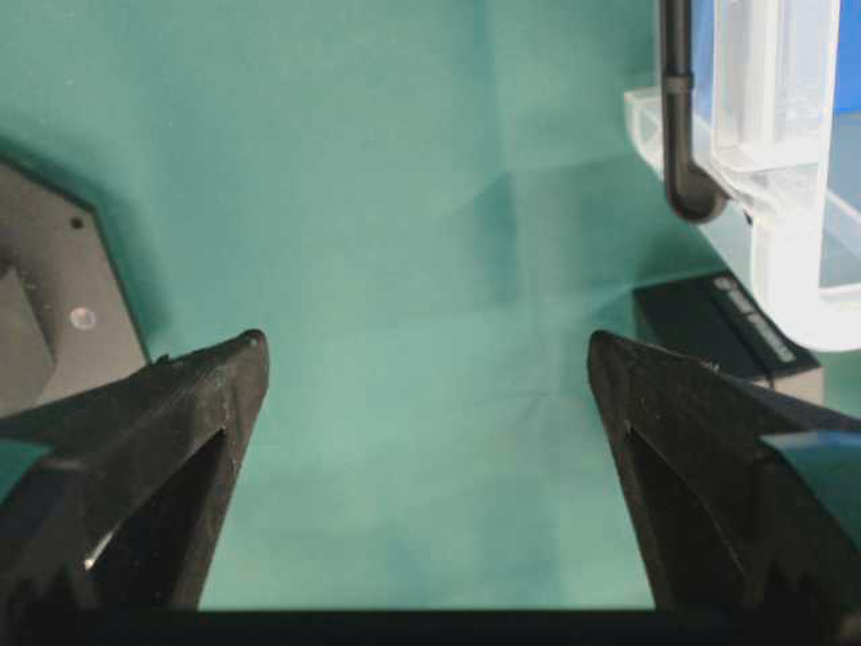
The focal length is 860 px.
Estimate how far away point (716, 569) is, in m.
0.125
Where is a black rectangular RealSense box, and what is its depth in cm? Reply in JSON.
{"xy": [704, 316], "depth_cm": 39.2}
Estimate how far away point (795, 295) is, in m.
0.237
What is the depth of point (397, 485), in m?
0.467
